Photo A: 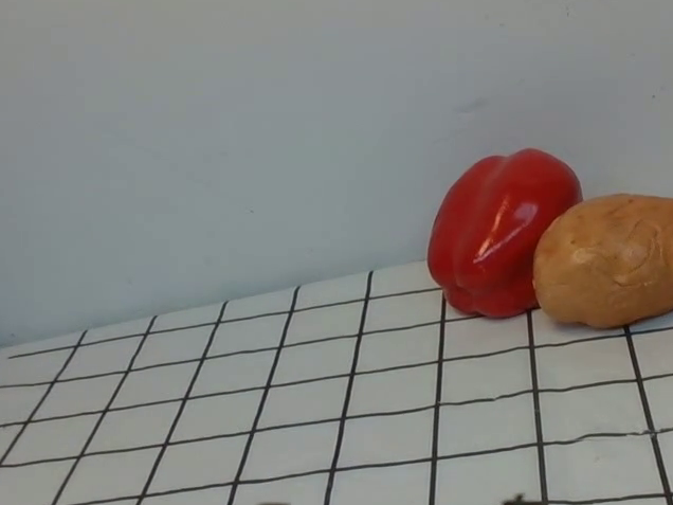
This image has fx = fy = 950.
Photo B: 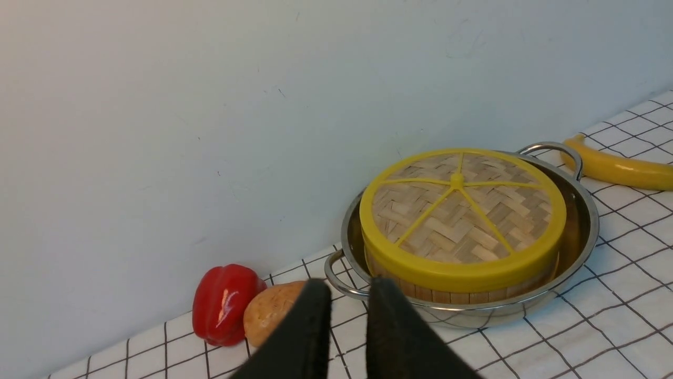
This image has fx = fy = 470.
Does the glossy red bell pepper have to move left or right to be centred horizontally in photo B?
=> right
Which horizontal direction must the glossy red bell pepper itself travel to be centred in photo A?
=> left
